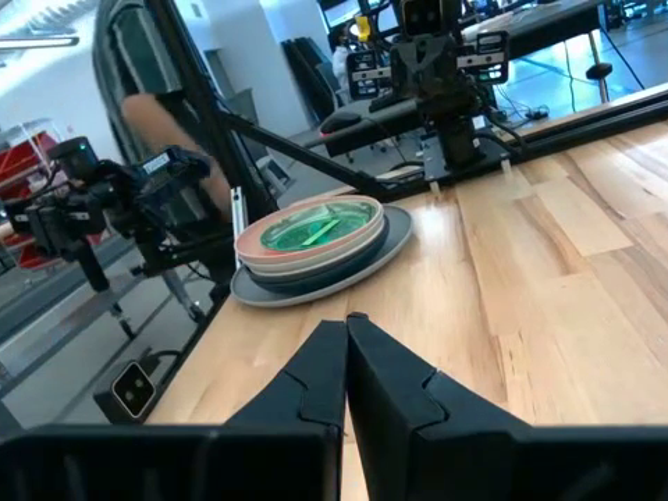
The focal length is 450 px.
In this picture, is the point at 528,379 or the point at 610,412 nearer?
the point at 610,412

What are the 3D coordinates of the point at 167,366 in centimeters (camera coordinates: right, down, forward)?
(-19.8, 13.8, 52.5)

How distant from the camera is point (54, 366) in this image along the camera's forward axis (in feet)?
8.415

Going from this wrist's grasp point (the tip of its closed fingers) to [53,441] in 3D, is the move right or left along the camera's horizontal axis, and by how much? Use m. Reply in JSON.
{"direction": "left", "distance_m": 0.026}

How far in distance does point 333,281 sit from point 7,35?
6.074 m

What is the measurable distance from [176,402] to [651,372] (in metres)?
0.381

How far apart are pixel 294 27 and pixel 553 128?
4.956m

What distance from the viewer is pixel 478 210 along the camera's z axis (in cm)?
60.3

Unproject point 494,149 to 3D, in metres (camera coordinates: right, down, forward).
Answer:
(0.252, -0.159, 0.728)

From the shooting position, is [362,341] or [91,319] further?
[91,319]

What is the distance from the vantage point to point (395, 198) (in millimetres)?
768

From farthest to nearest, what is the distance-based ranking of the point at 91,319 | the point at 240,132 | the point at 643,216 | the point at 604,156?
the point at 91,319
the point at 240,132
the point at 604,156
the point at 643,216

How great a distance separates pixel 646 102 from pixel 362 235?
52.3 centimetres

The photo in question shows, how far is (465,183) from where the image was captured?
722 millimetres

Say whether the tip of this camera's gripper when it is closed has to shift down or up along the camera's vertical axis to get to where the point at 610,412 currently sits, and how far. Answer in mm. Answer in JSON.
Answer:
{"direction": "down", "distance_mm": 75}

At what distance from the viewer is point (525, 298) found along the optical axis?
39.4 centimetres

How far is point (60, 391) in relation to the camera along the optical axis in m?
2.289

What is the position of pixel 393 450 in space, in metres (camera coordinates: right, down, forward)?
(0.009, 0.031, 0.070)

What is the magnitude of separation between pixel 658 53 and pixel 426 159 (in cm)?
508.9

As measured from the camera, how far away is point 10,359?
1.858m

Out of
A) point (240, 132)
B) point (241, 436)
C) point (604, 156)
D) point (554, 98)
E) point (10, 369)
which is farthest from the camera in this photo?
point (554, 98)

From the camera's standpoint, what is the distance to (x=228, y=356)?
0.473 meters

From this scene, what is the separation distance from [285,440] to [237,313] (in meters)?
0.550

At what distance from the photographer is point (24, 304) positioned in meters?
1.760

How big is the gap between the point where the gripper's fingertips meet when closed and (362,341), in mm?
20

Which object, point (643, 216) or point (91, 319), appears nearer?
point (643, 216)

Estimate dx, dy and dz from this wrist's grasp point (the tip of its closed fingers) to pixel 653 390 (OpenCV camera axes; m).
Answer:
(0.183, 0.063, 0.164)
